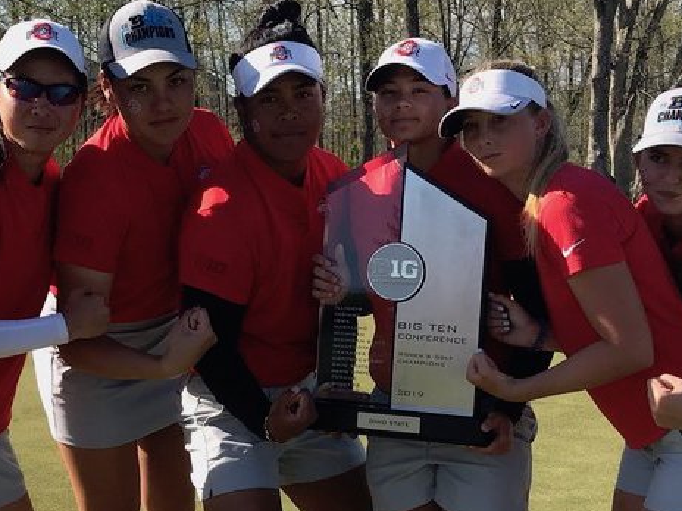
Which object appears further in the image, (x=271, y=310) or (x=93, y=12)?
(x=93, y=12)

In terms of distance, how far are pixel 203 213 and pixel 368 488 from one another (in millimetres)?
967

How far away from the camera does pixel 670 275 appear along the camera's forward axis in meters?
2.39

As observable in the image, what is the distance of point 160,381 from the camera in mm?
3102

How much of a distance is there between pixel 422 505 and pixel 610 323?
0.77 metres

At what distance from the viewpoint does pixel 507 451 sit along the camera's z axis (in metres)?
2.52

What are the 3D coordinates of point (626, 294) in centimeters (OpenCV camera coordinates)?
(68, 9, 224)

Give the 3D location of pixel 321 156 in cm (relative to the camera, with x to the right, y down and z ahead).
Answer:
(-6, -31, 299)

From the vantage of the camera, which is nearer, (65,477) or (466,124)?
(466,124)

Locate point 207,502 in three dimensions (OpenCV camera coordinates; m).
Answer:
(-0.38, 0.70, 2.64)

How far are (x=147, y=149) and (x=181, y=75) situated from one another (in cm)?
25

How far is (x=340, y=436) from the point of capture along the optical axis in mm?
2825

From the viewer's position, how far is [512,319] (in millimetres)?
2455

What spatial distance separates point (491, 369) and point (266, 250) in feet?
2.31

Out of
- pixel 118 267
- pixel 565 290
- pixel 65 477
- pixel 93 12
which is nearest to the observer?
pixel 565 290

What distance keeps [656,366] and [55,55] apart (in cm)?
177

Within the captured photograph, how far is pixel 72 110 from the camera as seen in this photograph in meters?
2.62

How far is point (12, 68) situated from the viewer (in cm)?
254

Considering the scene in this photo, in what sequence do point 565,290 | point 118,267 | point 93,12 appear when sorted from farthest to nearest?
point 93,12
point 118,267
point 565,290

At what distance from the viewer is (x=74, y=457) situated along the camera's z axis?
3067mm

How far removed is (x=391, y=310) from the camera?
2.48m

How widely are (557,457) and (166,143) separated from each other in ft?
10.2
